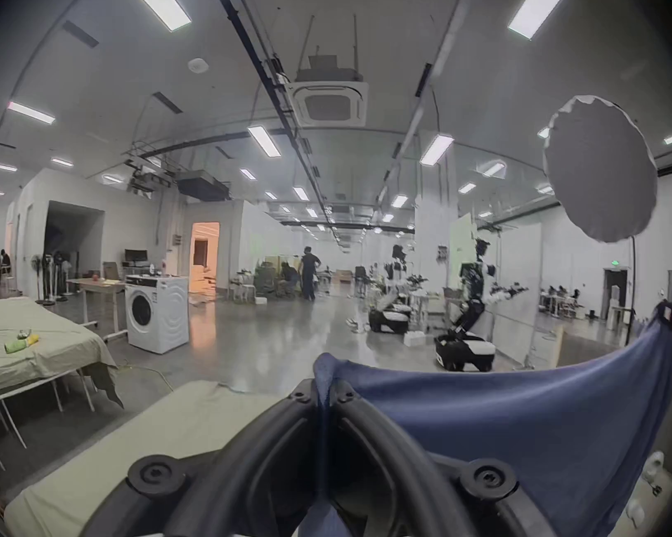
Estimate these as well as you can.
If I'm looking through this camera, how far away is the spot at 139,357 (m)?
1.778
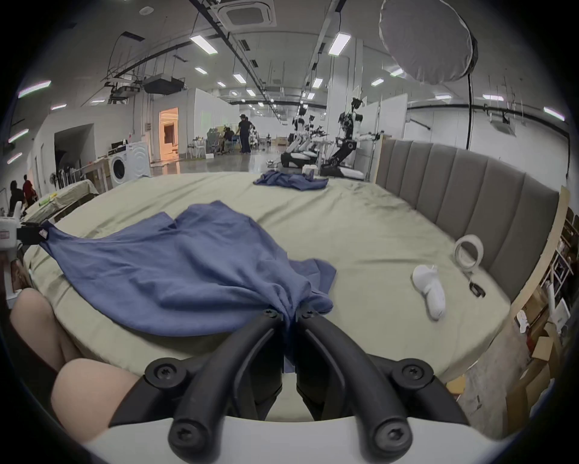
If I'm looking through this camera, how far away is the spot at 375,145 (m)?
2.908
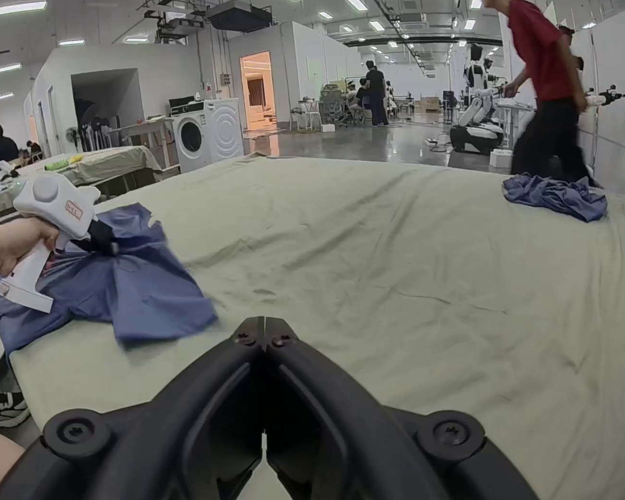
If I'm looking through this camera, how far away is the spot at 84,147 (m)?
4.292
